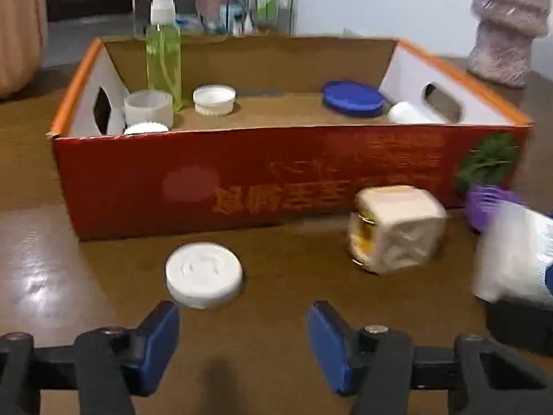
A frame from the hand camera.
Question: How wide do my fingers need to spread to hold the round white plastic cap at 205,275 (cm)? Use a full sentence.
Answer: In reality, the round white plastic cap at 205,275 is 4.2 cm wide.

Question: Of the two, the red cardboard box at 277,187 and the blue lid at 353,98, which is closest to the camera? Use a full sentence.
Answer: Of the red cardboard box at 277,187 and the blue lid at 353,98, the lower depth value goes to the red cardboard box.

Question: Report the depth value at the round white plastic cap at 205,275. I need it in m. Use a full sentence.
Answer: The round white plastic cap at 205,275 is at a depth of 0.227 m.

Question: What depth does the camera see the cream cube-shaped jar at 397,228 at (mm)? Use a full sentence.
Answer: The distance between the lens and the cream cube-shaped jar at 397,228 is 227 mm.

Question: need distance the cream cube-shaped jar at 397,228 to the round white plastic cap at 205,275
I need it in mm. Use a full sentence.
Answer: The direct distance between the cream cube-shaped jar at 397,228 and the round white plastic cap at 205,275 works out to 106 mm.

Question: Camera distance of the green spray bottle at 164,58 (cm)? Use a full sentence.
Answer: Looking through the camera, the green spray bottle at 164,58 is about 38.2 cm away.

